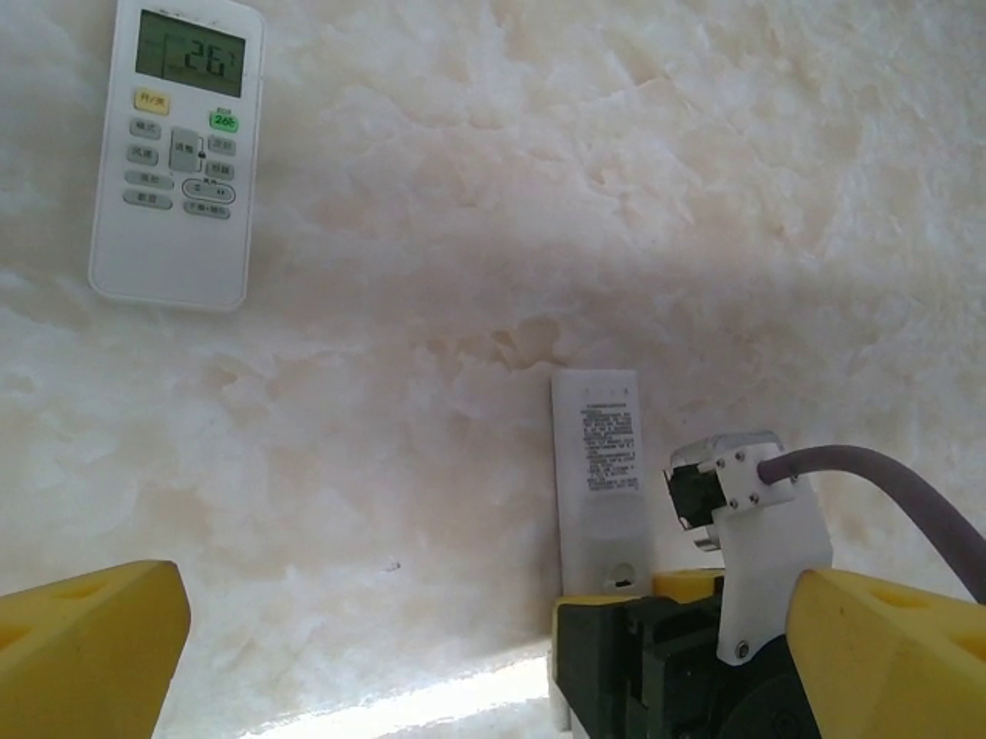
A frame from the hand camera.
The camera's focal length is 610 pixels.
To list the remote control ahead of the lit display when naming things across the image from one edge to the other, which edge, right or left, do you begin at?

right

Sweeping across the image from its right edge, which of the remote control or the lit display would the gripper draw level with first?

the remote control

